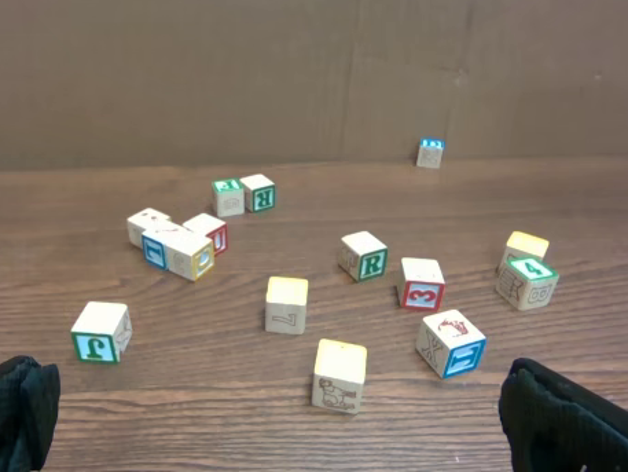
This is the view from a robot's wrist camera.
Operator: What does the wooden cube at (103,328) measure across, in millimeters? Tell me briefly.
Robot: Approximately 40 mm.
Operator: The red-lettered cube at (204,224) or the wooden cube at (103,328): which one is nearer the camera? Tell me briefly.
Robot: The wooden cube is in front.
